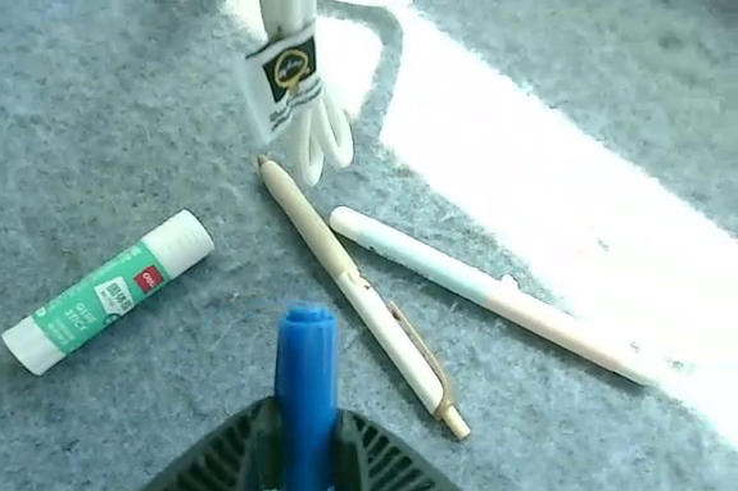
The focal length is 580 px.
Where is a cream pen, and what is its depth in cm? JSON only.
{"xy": [358, 295], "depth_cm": 22.3}
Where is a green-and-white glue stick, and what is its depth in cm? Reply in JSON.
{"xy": [109, 292], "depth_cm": 21.0}
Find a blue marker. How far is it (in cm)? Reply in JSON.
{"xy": [306, 372], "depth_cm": 11.8}
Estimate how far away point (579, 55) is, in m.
0.293
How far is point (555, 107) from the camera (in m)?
0.279
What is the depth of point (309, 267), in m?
0.237
